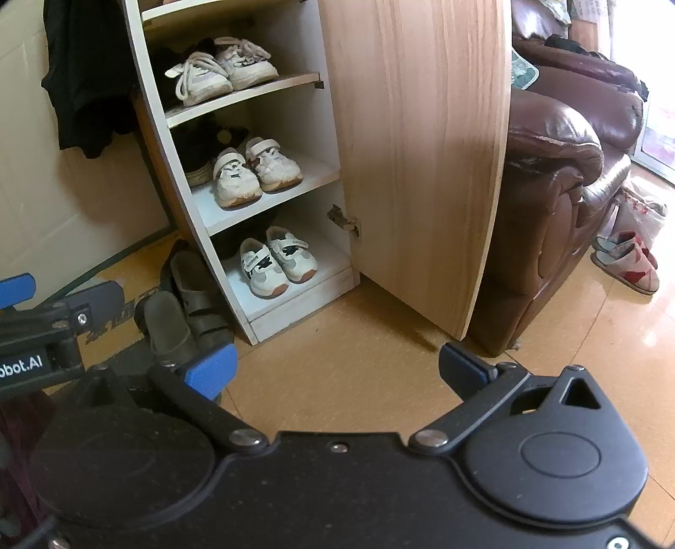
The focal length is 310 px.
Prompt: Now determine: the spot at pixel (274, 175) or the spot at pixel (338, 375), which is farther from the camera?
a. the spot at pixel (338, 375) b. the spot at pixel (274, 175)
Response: a. the spot at pixel (338, 375)

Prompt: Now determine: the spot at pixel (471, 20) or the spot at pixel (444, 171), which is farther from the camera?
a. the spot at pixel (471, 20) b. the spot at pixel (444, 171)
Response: b. the spot at pixel (444, 171)

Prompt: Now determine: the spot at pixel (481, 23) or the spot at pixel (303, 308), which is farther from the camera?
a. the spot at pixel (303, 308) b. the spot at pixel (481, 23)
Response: a. the spot at pixel (303, 308)

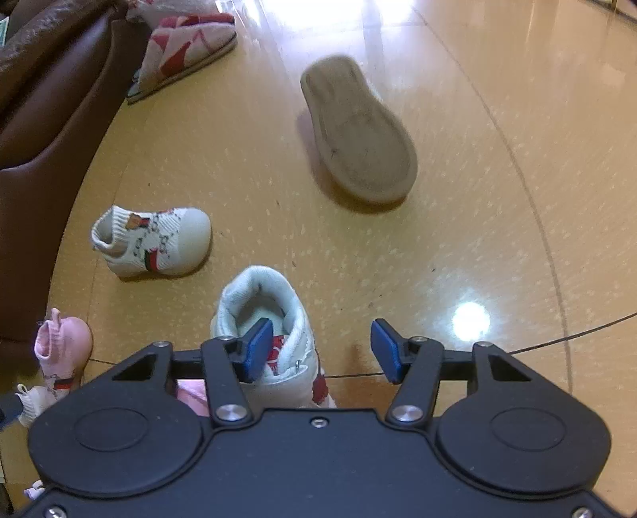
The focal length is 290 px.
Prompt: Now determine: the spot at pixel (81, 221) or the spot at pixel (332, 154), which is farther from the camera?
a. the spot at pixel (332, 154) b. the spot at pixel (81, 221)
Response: b. the spot at pixel (81, 221)

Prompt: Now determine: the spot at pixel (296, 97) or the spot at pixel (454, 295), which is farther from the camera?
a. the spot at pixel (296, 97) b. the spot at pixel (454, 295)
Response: a. the spot at pixel (296, 97)

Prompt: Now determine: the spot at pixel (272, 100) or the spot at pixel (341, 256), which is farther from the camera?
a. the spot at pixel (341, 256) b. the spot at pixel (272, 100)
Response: b. the spot at pixel (272, 100)

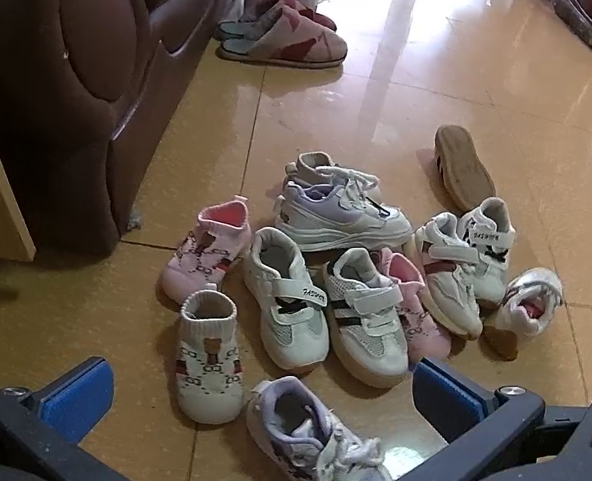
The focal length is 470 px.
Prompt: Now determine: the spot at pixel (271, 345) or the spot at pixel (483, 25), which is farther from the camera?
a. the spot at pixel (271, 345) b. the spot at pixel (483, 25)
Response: b. the spot at pixel (483, 25)

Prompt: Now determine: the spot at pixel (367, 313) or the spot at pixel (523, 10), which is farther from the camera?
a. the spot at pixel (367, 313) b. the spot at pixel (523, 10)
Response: b. the spot at pixel (523, 10)

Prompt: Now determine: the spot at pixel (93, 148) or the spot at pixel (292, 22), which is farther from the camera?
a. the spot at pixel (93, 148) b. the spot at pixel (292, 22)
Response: b. the spot at pixel (292, 22)

